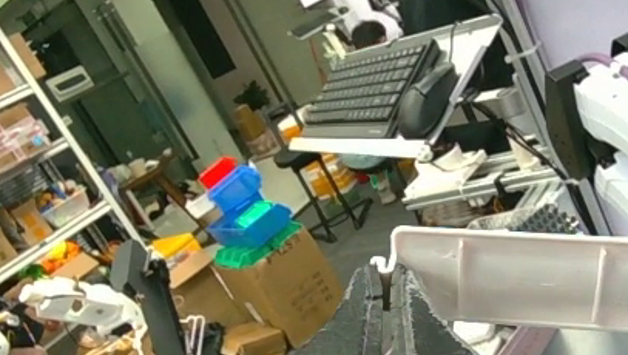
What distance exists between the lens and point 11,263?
314.0 cm

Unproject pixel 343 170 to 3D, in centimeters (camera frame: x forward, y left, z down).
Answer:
(448.3, -21.0, -4.4)

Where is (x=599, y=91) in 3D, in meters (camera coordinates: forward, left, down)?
(0.474, -0.212, -0.064)

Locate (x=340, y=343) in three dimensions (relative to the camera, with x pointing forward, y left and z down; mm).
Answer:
(97, -4, 24)

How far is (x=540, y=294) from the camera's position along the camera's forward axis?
138mm

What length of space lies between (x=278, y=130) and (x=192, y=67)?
3.546 feet

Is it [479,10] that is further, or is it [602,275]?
[479,10]

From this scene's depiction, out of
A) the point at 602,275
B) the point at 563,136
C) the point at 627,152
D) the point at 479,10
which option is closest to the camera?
the point at 602,275

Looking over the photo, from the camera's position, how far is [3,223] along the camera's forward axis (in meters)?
3.26

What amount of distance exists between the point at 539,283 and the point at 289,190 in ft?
14.08

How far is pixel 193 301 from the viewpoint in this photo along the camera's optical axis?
3.13m

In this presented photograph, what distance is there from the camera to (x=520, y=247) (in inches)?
5.39

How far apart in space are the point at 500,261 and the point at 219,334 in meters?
3.00

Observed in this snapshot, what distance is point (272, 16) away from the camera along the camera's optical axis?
16.606ft

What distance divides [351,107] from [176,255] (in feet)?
8.87

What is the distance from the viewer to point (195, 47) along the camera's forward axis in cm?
523.4

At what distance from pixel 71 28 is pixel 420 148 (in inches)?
193.18

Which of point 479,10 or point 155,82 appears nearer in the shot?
point 479,10

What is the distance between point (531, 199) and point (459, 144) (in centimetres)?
33.2

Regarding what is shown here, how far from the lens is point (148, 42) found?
523.8 centimetres

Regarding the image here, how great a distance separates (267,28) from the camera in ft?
16.68

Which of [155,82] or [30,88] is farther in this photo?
[155,82]

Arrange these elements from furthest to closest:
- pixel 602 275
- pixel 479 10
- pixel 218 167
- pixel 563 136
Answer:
pixel 218 167 > pixel 479 10 > pixel 563 136 > pixel 602 275
